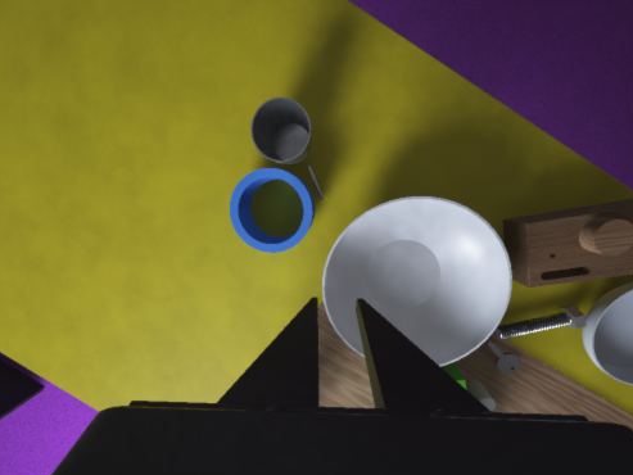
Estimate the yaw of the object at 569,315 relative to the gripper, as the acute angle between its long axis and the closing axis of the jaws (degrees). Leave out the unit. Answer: 18
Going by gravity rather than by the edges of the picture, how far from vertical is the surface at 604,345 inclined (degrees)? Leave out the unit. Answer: 90
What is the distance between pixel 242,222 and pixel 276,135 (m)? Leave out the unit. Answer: 0.12
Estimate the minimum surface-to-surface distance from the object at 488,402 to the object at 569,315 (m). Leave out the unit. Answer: 0.07
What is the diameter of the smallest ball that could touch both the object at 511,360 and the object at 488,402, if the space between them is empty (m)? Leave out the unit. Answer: 0.03
